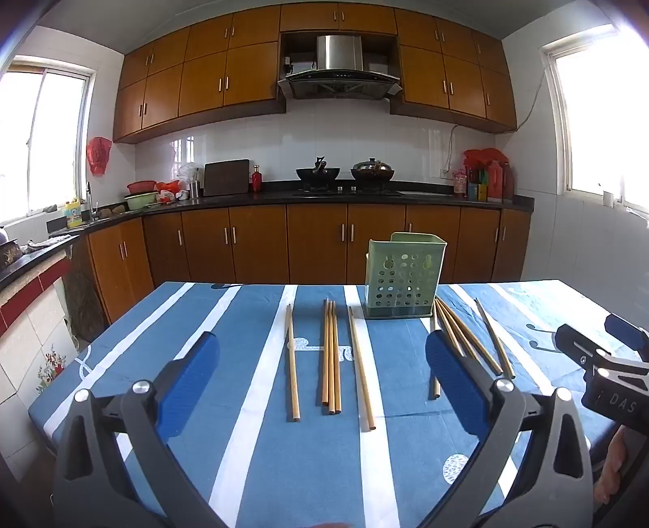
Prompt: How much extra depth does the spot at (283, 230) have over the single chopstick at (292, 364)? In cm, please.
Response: 119.8 centimetres

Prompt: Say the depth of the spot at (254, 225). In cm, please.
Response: 148.9 centimetres

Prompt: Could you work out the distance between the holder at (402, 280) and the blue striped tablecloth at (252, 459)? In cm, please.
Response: 33.4 centimetres

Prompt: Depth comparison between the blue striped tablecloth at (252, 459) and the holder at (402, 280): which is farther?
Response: The holder

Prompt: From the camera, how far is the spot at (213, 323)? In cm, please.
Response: 39.4 centimetres

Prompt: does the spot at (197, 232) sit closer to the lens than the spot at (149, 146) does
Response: Yep

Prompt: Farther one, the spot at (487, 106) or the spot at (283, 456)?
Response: The spot at (487, 106)

